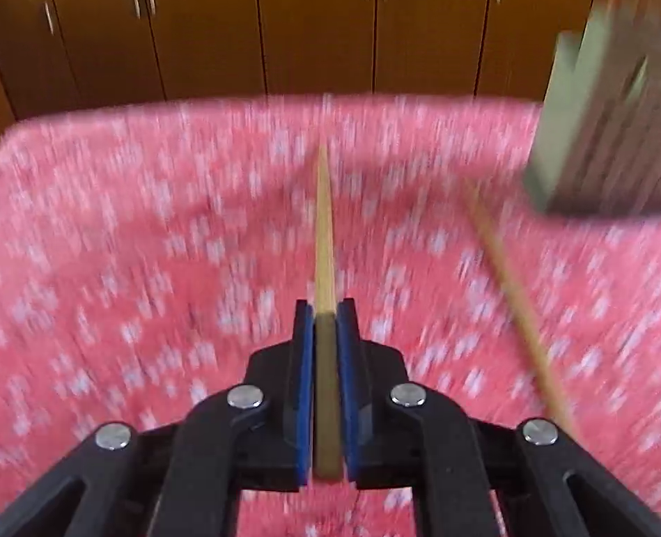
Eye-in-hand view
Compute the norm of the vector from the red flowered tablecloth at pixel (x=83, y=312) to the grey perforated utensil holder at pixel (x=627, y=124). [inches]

13.4 inches

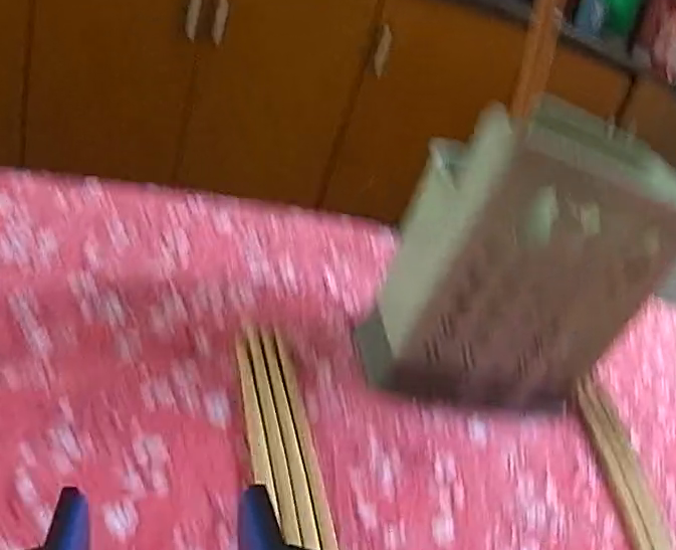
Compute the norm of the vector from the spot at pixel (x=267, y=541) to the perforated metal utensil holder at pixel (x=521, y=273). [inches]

7.9 inches

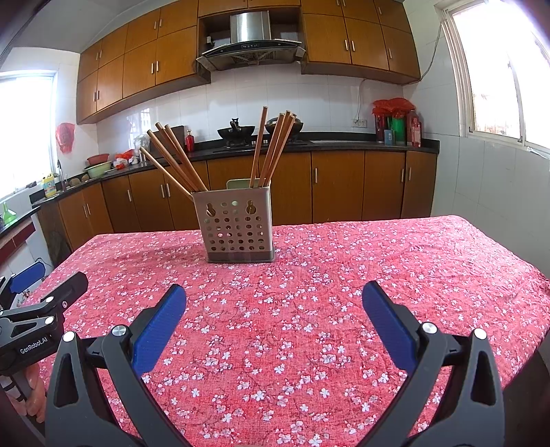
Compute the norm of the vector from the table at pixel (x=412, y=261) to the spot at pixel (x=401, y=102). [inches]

79.5 inches

